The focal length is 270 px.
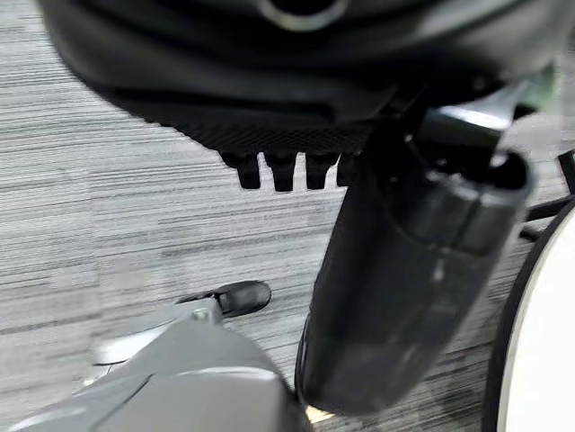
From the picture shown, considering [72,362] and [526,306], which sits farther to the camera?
[72,362]

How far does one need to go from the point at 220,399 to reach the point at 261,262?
519 mm

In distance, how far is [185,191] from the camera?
0.61m

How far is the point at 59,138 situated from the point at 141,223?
26.0 centimetres

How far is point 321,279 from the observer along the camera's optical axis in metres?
0.08

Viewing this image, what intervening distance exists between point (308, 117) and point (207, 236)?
578 mm

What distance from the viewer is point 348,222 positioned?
6.4 centimetres

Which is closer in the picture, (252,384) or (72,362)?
(252,384)

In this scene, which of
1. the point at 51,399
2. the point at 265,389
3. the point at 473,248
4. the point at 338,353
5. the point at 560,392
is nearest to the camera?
the point at 473,248

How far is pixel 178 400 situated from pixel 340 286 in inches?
2.65

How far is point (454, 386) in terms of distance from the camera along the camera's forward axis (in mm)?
631

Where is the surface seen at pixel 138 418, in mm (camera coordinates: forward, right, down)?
(78, -46, 55)

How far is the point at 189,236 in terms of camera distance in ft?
1.94

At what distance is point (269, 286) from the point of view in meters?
0.60

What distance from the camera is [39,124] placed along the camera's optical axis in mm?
588

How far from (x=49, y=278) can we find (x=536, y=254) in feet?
2.63

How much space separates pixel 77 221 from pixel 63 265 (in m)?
0.09

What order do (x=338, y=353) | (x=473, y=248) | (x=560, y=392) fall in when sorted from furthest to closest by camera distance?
(x=560, y=392) > (x=338, y=353) > (x=473, y=248)

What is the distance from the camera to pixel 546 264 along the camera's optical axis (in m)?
0.29

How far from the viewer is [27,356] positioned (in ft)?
1.68

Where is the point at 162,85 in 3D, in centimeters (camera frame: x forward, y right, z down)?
(5.0, -2.5, -2.6)

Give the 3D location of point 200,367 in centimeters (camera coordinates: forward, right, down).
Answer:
(10.6, -3.9, 5.4)

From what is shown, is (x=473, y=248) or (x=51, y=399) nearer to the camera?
(x=473, y=248)
